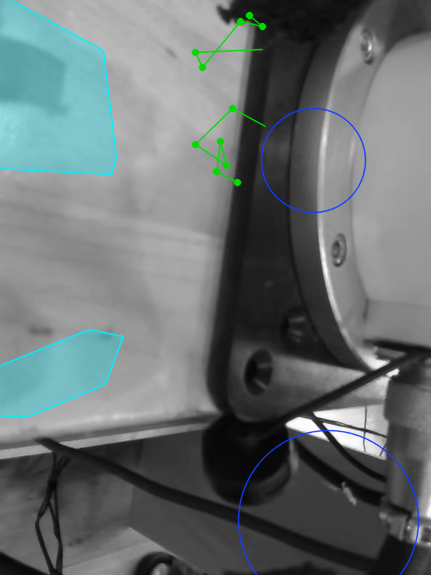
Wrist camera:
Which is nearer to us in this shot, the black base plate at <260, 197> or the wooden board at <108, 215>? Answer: The wooden board
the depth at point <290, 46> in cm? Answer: 13.6 centimetres
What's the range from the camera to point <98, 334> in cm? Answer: 10.7 centimetres
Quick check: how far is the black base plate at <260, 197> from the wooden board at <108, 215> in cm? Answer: 4.2 centimetres
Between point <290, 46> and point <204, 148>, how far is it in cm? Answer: 3.7 centimetres
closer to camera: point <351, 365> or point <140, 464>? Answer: Point <351, 365>
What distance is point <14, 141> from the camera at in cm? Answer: 9.1 centimetres
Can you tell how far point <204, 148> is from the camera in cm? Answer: 12.4 centimetres
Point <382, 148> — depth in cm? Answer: 13.5 centimetres
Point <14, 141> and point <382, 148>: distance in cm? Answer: 8.6 centimetres
